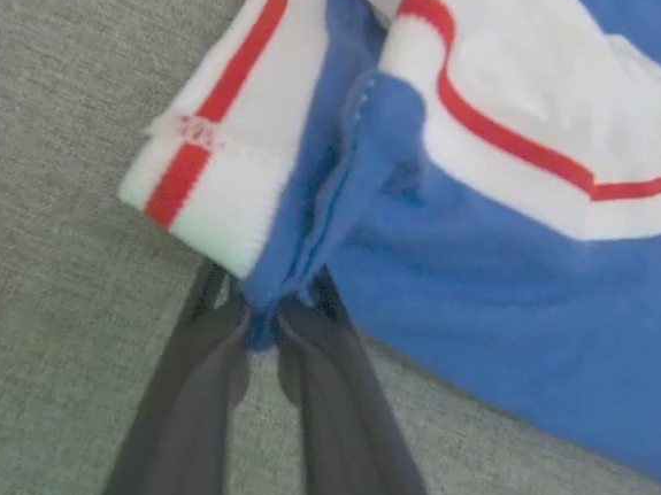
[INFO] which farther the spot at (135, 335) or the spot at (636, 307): spot at (636, 307)
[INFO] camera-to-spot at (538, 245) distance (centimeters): 13.2
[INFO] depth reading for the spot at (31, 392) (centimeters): 11.3
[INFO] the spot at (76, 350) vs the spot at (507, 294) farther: spot at (507, 294)
